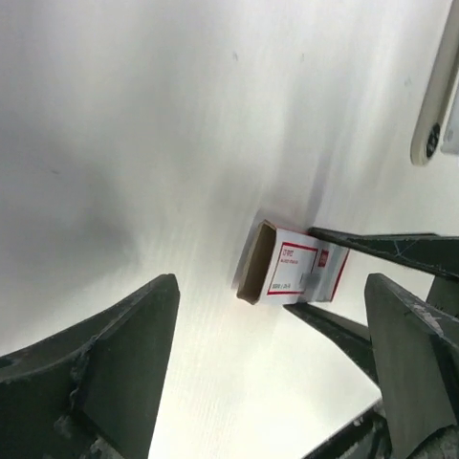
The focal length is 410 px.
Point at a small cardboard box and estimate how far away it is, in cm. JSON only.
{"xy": [295, 263], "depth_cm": 22.1}
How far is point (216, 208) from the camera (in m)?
0.177
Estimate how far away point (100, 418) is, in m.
0.082
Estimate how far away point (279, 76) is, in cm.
18.3
